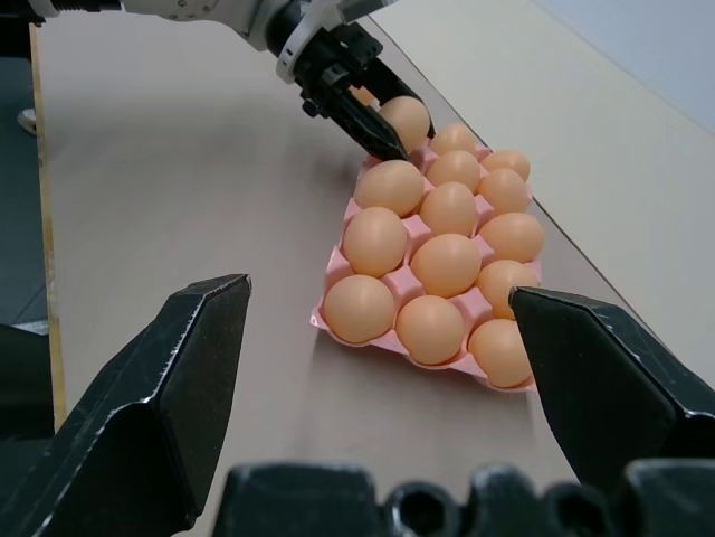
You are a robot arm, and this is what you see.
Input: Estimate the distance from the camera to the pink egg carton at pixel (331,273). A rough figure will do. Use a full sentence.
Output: Measured from the camera, the pink egg carton at pixel (331,273) is 26 cm away.
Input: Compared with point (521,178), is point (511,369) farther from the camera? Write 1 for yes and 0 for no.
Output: 0
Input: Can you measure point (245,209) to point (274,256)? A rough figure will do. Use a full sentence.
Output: Taking depth into account, point (245,209) and point (274,256) are 5 cm apart.
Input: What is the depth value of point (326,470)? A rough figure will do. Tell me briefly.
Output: The camera sees point (326,470) at a depth of 5 cm.
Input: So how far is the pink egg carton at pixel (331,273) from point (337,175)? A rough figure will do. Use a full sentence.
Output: The pink egg carton at pixel (331,273) and point (337,175) are 14 cm apart.
